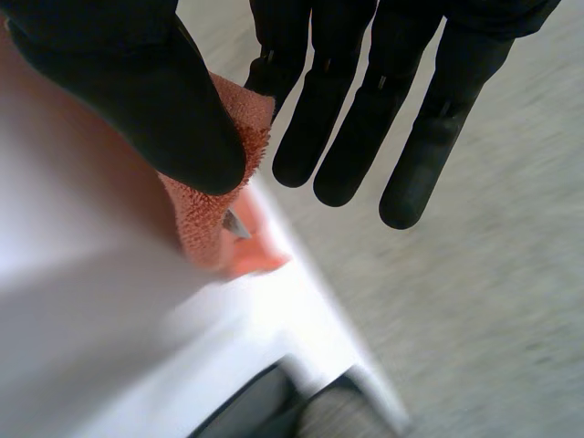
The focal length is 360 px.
### Work out how much farther the surface at (432, 402) lies from the camera than the surface at (74, 278) does.
32.0 cm.

### need distance the surface at (157, 276) to the surface at (74, 278)
6.3 cm.

### Now find how far the surface at (524, 305) is from the surface at (432, 402).
19.8 cm.

### Please verify whether the lens is less than 20 cm from the surface at (511, 421).
No.

### Please tell me the depth of the surface at (522, 111) as seen from the camera.
45.2 cm.

### I want the one farther from the camera, the surface at (543, 353) or the surface at (157, 276).
The surface at (543, 353).

### I want to know how far the surface at (524, 305) is from the camera.
47.8 cm.

